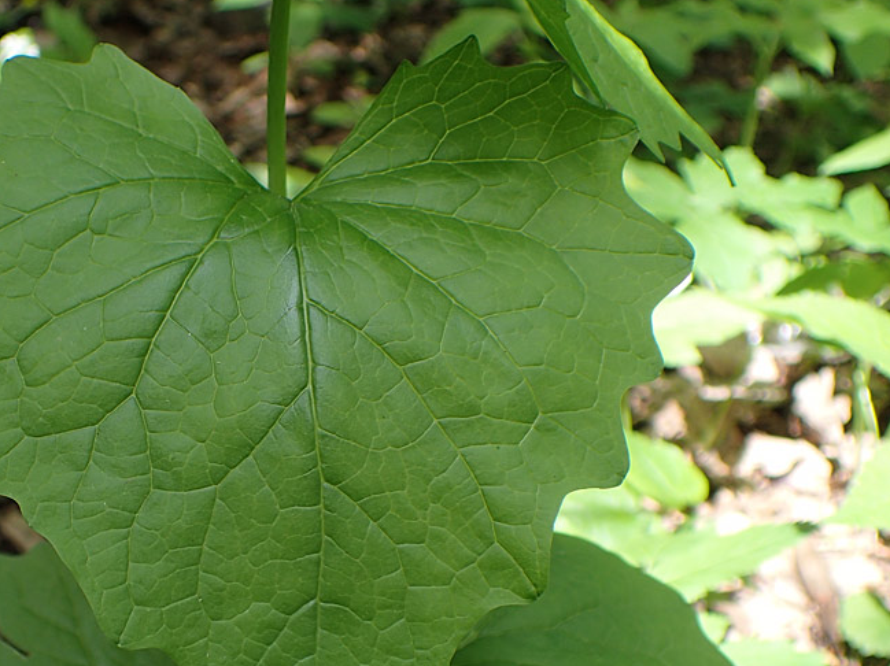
1. Determine the distance from the point at column 823, row 411 to the green plant stem at column 756, row 91. Report lengths in cm.
Approx. 9.7 cm.
2. Determine the distance from the point at column 575, row 603 to the point at column 531, row 359. Report lengths in cm.
Approx. 5.8 cm.
3. What is the distance between the camera and the green plant stem at column 756, row 91, in cm?
Approx. 42.1 cm.
4. Tell me the distance between the camera and the point at column 531, row 359. Report lengths in cm.
Approx. 18.4 cm.
